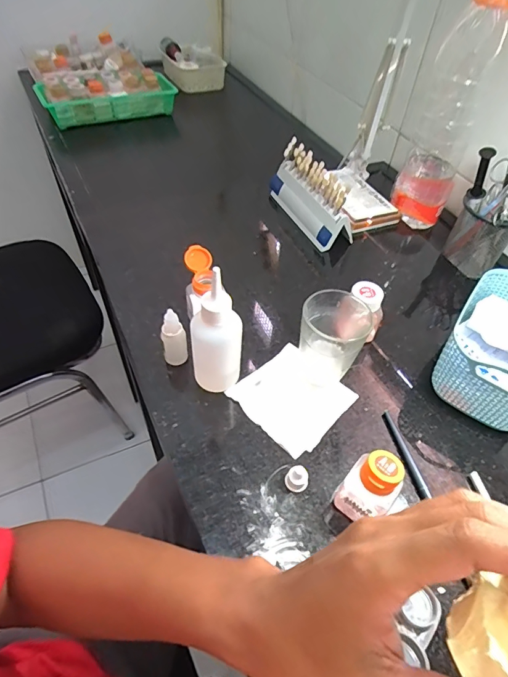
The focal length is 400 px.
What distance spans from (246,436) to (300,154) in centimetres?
44.4

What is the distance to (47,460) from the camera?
3.757 ft

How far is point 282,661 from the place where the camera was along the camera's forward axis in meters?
0.179

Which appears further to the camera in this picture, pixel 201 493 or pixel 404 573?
pixel 201 493

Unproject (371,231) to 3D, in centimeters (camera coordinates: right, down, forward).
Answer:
(18.9, -17.1, 64.5)

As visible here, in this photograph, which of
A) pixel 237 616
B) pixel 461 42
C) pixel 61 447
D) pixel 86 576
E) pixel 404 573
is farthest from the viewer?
pixel 61 447

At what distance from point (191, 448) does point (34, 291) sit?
2.329 feet

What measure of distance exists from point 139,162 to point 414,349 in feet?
2.981

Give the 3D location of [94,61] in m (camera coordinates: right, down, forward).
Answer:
(-0.410, -0.714, 1.087)

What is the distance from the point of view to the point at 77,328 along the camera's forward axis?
92.7 cm

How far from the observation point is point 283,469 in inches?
14.74

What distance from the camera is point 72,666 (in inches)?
17.08

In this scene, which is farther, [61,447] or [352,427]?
[61,447]

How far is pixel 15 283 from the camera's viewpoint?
0.914m

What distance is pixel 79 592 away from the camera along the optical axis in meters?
0.259

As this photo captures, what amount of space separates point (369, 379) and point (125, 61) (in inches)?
45.63

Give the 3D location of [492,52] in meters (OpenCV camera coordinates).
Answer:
(0.296, -0.355, 0.496)

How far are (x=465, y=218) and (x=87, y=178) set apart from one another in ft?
2.526

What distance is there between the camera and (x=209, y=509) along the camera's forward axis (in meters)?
0.347

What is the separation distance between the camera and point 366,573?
0.510 feet

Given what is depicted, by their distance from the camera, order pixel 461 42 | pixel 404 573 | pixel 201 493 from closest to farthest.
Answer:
pixel 404 573 → pixel 201 493 → pixel 461 42

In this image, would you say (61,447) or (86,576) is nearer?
(86,576)

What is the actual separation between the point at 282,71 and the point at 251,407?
3.192ft
